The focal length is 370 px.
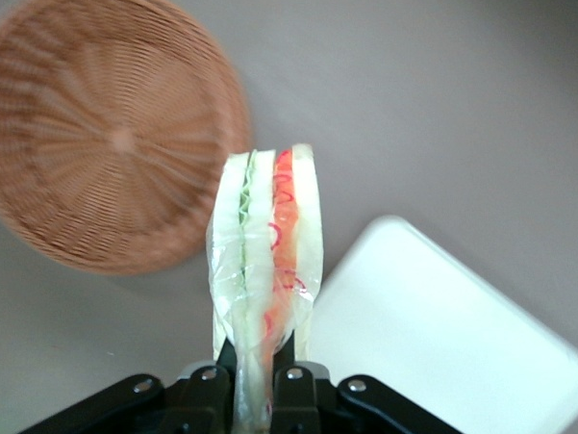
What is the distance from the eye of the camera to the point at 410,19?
1.361 feet

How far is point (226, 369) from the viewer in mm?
122

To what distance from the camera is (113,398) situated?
0.337ft

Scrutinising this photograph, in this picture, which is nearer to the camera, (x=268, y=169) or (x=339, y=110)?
(x=268, y=169)

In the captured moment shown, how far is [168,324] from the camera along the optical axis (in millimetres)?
473

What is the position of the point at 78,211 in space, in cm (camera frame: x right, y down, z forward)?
(-24.3, -0.7, 43.0)

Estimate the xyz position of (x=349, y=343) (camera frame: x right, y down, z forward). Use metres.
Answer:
(0.078, 0.162, 0.475)

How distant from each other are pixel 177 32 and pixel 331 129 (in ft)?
0.62

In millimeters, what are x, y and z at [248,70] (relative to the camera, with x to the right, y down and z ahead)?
(-46, -165, 423)

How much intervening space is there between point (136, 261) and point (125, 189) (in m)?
0.09

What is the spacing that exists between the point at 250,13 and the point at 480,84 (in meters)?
0.27

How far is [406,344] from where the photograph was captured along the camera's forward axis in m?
0.47

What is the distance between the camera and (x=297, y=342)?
5.66 inches

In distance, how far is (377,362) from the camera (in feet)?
1.57

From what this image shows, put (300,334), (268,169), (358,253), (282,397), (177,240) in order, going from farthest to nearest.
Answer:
(358,253), (177,240), (268,169), (300,334), (282,397)

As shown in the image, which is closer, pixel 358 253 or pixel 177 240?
pixel 177 240

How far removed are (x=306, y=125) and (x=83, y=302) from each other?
13.95 inches

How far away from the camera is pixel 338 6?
413 mm

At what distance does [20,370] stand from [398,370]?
19.46 inches

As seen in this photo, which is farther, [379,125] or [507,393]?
[507,393]

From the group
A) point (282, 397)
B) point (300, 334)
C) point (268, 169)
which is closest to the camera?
point (282, 397)

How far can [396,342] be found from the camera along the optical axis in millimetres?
474

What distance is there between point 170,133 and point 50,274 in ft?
0.78
